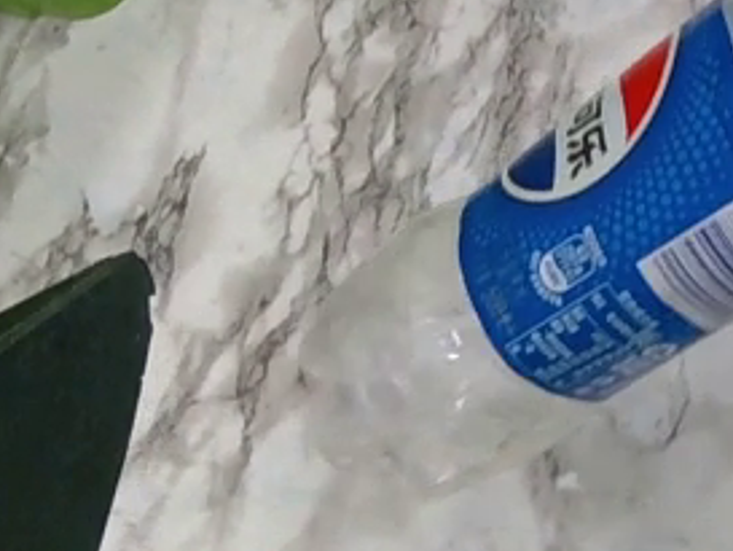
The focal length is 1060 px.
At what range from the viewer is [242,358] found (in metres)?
0.433

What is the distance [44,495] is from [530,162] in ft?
0.454

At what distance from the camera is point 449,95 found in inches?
17.17

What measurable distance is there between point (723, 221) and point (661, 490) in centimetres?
19.9

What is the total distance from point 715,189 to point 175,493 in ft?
0.950

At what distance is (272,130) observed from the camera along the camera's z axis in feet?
1.507

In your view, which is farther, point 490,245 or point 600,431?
point 600,431

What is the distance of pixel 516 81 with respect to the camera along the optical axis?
428 millimetres

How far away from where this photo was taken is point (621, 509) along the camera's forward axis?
0.369m

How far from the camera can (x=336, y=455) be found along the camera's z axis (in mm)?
405

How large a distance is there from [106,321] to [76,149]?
0.368 metres

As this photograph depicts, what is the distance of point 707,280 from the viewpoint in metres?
0.198

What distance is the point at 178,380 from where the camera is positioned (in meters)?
0.440

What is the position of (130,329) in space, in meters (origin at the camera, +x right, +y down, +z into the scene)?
(-0.031, 0.007, 0.149)

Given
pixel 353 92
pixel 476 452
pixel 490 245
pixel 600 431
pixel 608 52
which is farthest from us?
pixel 353 92

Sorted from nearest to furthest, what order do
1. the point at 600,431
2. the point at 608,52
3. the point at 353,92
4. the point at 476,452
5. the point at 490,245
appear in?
the point at 490,245
the point at 476,452
the point at 600,431
the point at 608,52
the point at 353,92

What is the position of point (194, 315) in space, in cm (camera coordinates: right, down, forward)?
(-6.8, 1.5, 44.6)

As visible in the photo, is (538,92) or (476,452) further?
(538,92)

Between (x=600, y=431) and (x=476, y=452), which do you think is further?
(x=600, y=431)

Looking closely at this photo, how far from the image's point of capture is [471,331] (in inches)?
9.20

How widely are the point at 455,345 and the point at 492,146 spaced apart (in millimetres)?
200

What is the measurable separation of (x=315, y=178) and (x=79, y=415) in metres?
0.318

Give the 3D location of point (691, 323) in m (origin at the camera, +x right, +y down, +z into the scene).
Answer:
(0.066, 0.010, 0.209)
